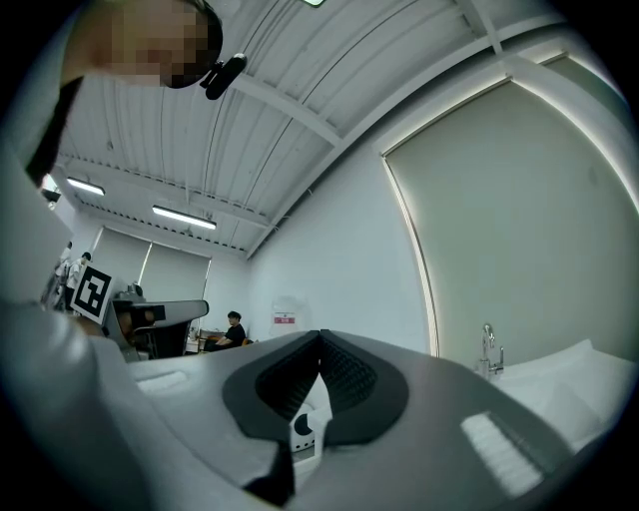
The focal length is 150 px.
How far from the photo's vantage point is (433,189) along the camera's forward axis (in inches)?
33.60

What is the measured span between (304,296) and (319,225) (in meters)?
0.793

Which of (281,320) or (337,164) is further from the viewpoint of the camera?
(337,164)

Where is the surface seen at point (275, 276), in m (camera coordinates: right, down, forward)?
(-0.699, 0.353, 2.314)

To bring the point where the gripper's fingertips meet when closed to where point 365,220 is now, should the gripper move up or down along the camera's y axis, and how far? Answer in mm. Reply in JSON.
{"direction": "up", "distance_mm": 323}

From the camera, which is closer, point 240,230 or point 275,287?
point 275,287

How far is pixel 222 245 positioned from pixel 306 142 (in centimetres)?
363.9

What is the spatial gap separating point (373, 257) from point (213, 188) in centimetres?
254.4

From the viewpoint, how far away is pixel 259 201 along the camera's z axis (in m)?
2.366

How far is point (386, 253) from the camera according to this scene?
0.913 meters

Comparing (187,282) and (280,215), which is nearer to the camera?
(280,215)

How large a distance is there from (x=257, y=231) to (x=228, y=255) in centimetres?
144.8

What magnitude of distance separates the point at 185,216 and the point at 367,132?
296.7cm

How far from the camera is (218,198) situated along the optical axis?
2.209 meters

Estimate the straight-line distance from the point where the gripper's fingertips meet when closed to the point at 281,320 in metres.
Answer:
1.391

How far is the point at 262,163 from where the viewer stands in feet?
5.644

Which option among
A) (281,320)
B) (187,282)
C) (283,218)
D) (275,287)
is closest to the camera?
(281,320)

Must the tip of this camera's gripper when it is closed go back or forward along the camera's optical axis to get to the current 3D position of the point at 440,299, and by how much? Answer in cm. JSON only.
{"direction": "forward", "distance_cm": 59.0}

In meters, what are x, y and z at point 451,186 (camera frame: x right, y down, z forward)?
(0.874, -0.453, 0.750)

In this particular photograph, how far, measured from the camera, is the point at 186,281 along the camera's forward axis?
309.7 cm

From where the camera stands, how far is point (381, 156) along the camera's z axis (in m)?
1.251

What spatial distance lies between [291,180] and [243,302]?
3.318 meters

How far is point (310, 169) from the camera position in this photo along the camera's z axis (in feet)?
5.881

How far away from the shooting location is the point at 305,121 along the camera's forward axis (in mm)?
1132

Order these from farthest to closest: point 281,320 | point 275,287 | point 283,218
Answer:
1. point 283,218
2. point 275,287
3. point 281,320

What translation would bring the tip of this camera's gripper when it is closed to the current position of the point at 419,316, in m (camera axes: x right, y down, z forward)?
(0.521, 0.265, 0.547)

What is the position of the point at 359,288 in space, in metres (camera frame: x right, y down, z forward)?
(0.282, 0.238, 1.010)
